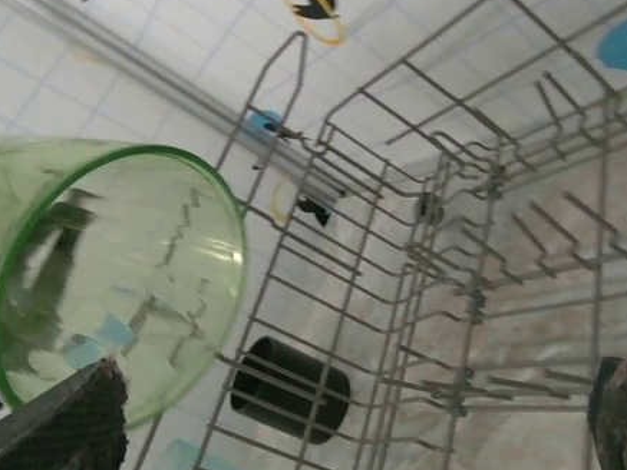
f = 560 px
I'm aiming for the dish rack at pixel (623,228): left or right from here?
right
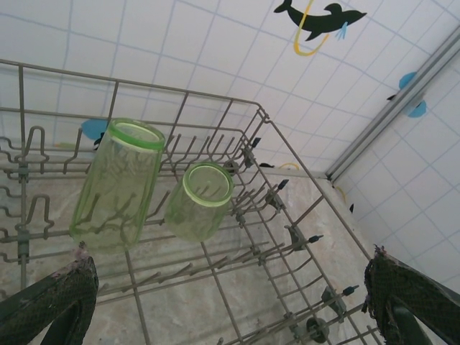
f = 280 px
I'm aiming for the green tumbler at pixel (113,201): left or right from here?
left
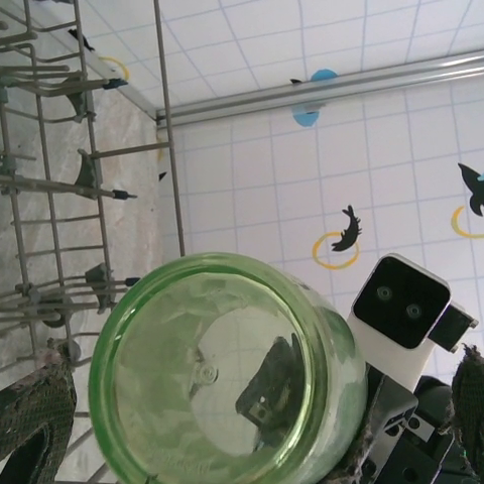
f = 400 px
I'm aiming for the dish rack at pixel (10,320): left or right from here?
left
